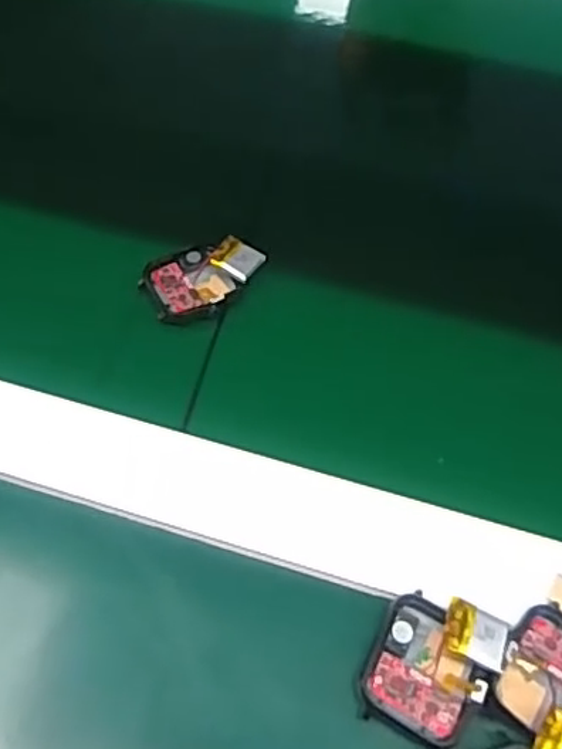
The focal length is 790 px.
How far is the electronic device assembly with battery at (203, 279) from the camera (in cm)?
38.5
